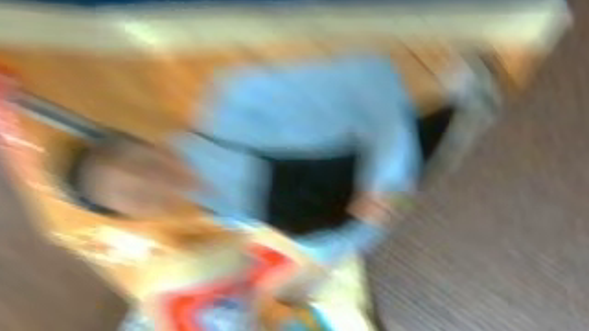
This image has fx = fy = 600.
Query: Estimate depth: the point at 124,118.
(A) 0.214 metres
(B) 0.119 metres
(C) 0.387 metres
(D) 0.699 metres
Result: B
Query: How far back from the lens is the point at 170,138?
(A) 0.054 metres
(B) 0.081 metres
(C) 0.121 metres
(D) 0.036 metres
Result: C
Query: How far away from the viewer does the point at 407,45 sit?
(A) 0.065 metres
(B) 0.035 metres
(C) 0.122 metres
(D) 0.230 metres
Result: C
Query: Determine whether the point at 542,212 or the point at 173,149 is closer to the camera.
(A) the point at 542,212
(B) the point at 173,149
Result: B
